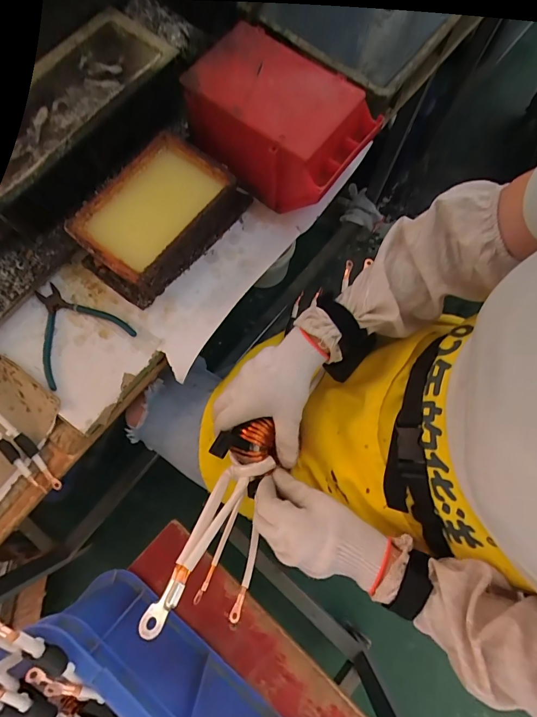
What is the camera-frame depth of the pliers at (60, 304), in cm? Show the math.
Edge pixels: (49, 388), (135, 330)
Real size across the line of sight ~ 14.2 cm
Apparent size = sqrt((135 - 49)**2 + (388 - 330)**2) = 104 px
Focal length ~ 370 px
Depth = focal length * real size / apparent size = 370 * 14.2 / 104 = 50.5 cm
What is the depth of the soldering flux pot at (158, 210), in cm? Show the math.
Edge pixels: (96, 276), (215, 162)
Real size across the line of sight ~ 23.0 cm
Apparent size = sqrt((215 - 96)**2 + (276 - 162)**2) = 165 px
Depth = focal length * real size / apparent size = 370 * 23.0 / 165 = 51.6 cm
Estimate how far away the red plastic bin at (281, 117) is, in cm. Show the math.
Edge pixels: (205, 54), (342, 173)
Real size across the line of sight ~ 25.0 cm
Apparent size = sqrt((342 - 205)**2 + (173 - 54)**2) = 181 px
Depth = focal length * real size / apparent size = 370 * 25.0 / 181 = 51.1 cm
